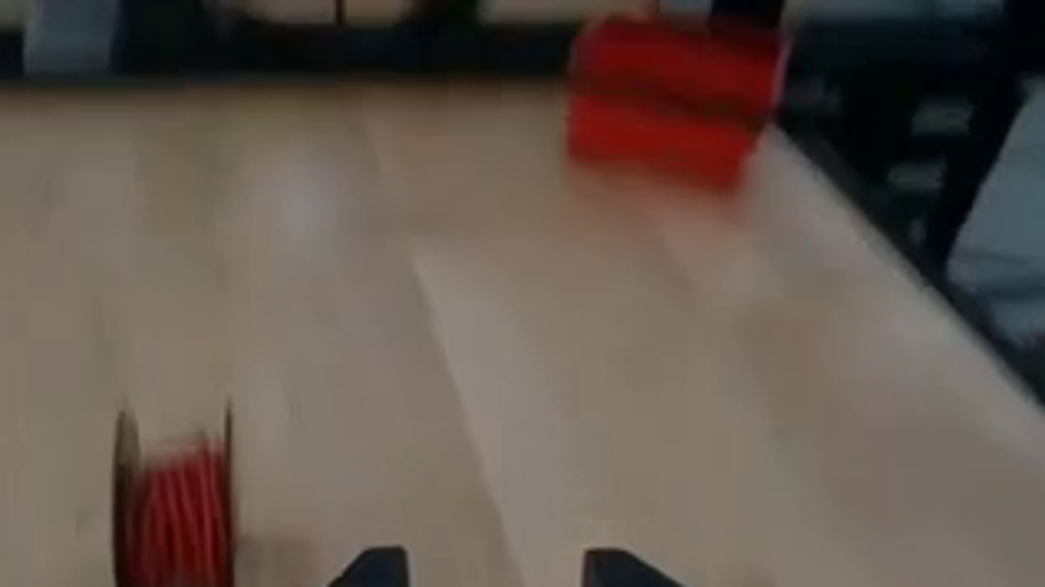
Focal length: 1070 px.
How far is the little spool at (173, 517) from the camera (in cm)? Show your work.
True span ≈ 3.7 cm
Opposite edges: (113, 517), (232, 517)
Span in pixels = 232 - 113 = 119 px
Depth = focal length × true span / span in pixels = 1070 × 3.7 / 119 = 33.3 cm
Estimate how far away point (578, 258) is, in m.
0.521
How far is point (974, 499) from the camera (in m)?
0.407
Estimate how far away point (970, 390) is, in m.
0.461
